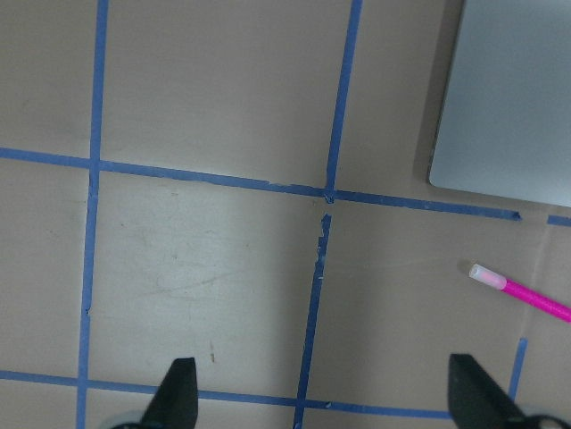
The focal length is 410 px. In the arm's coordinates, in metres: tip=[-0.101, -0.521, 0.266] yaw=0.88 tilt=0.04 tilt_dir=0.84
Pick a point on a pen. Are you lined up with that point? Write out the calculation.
Pen: pixel (483, 274)
Spot straight below the gripper: (290, 240)
Gap right in the image ~ 0.205 m
Gap up in the image ~ -0.042 m
Image right, in the arm's axes = (cos(yaw), sin(yaw)) = (cos(0.88), sin(0.88)) = (0.637, 0.771)
Image up, in the arm's axes = (-sin(yaw), cos(yaw)) = (-0.771, 0.637)
Move = gap right * image right + gap up * image up = 0.205 * (0.637, 0.771) + (-0.042) * (-0.771, 0.637) = (0.163, 0.131) m
Goal = tip + move = (-0.101, -0.521) + (0.163, 0.131) = (0.062, -0.390) m
Length of the move = sqrt(0.163**2 + 0.131**2) = 0.209 m
Lined up (within 0.02 m)? 0.209 >= 0.02, so no
